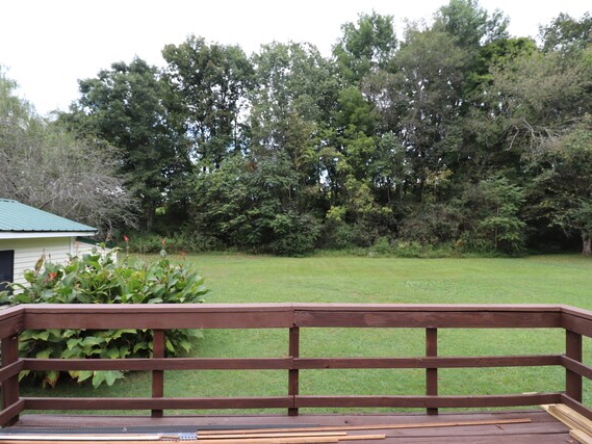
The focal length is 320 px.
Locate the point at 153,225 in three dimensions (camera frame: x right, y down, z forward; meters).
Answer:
(-9.15, 0.19, 20.77)

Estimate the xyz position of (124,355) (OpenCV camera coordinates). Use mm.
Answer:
(-1846, 1430, 3480)

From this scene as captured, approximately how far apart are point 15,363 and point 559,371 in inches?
198

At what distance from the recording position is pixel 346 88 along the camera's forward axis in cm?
2097

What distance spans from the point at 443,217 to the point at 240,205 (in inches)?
435

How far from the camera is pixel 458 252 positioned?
16.3 m

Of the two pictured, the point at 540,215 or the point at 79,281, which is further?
the point at 540,215

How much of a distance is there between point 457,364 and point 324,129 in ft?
63.8

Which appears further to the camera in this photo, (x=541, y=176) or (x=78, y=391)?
(x=541, y=176)

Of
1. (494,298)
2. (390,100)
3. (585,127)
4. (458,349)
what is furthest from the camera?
(390,100)

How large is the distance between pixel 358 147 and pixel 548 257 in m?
11.1

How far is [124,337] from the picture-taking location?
3648mm

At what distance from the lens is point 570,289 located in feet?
27.1

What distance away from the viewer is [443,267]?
41.0ft

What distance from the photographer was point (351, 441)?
155 centimetres

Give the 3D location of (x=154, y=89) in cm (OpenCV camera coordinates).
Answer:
(-890, -833, 2036)

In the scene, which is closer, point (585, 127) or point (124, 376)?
point (124, 376)

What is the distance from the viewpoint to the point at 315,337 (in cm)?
508

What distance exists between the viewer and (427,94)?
18992 mm

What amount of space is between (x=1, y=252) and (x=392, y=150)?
17.8 meters

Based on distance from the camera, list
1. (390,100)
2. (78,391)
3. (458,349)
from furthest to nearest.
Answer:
(390,100) > (458,349) > (78,391)

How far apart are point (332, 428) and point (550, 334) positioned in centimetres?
515

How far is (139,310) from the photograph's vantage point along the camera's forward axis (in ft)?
5.33
